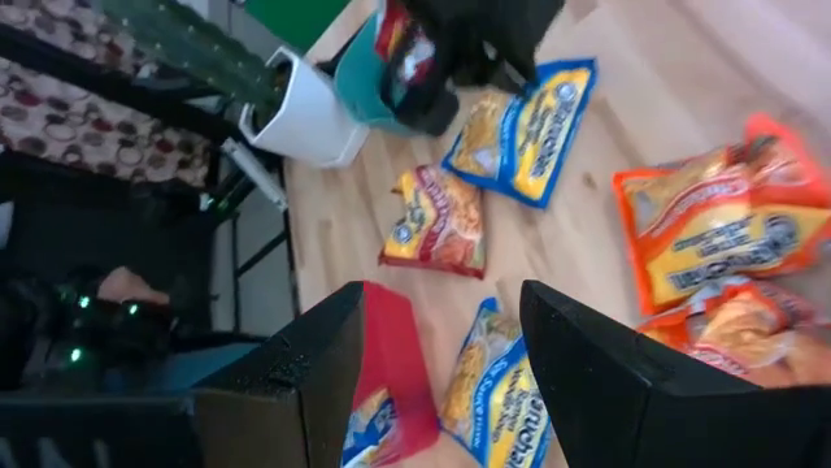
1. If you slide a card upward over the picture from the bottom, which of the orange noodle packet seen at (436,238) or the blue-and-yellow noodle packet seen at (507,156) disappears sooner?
the orange noodle packet
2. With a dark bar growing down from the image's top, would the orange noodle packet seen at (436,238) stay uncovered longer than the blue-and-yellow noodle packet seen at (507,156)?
yes
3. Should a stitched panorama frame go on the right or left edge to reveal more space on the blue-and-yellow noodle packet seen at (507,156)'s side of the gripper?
right
